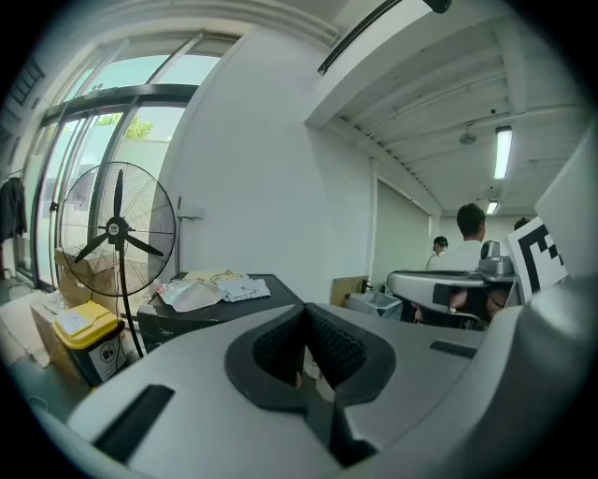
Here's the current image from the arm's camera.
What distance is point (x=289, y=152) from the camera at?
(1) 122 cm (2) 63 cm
1

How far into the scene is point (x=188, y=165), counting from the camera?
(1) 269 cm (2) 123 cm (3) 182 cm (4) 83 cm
4

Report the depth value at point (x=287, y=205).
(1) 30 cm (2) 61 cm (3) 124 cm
3

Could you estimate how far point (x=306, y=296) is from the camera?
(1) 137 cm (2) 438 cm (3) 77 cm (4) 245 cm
1

